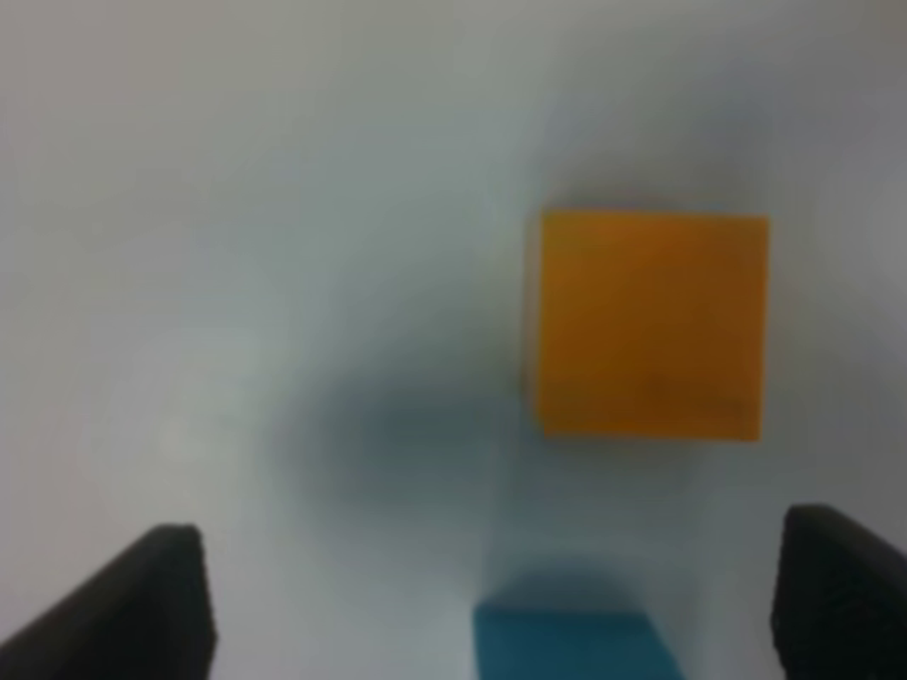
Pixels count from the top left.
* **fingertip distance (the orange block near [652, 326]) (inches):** 2
